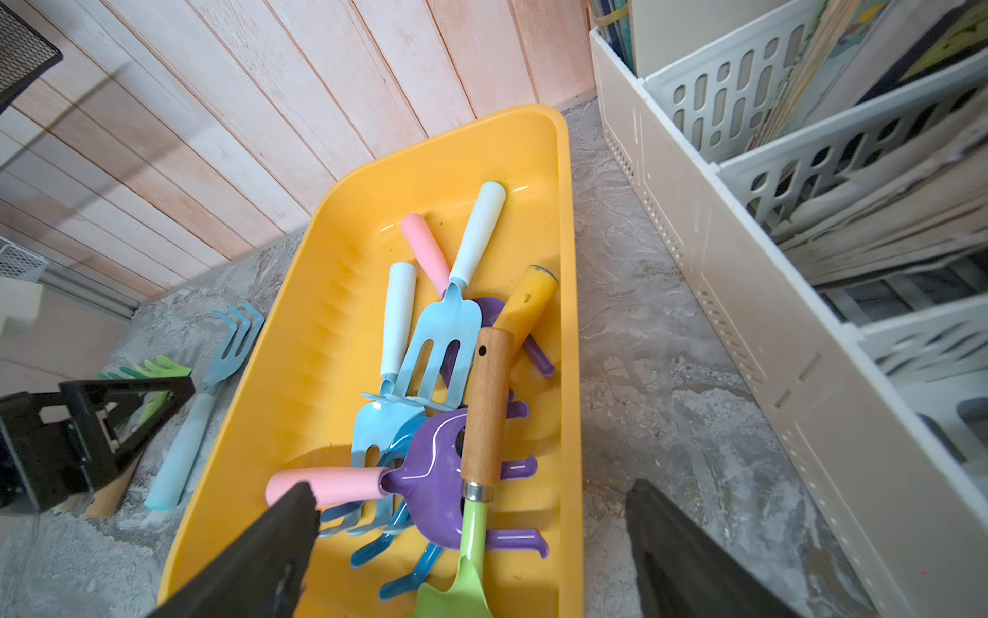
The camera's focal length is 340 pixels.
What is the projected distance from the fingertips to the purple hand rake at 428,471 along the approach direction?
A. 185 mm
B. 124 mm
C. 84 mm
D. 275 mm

C.

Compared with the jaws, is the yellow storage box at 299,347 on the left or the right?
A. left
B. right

A.

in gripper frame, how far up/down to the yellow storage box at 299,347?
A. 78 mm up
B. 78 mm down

B.

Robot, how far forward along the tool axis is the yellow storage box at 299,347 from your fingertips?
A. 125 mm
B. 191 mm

B.

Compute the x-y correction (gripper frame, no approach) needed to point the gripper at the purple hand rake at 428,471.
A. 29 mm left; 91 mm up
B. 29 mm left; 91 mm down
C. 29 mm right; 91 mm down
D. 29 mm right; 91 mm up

B.

